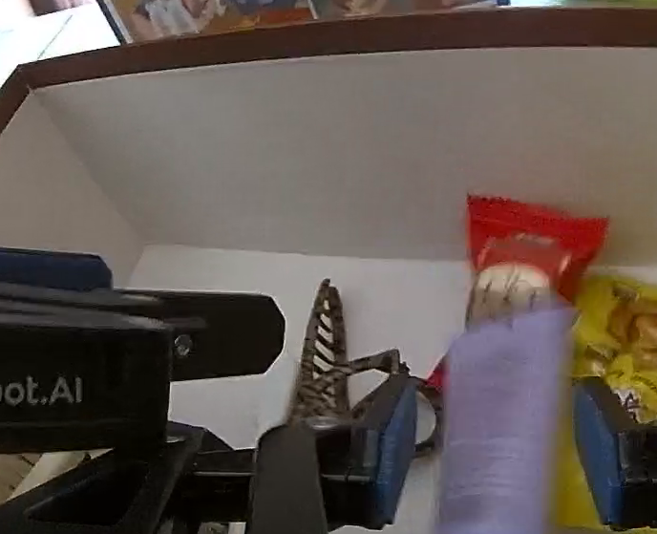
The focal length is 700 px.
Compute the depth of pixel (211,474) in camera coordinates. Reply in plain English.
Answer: Roughly 93 mm from the viewpoint.
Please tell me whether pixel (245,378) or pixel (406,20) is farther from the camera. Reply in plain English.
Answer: My answer is pixel (245,378).
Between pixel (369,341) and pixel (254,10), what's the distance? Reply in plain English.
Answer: 207 mm
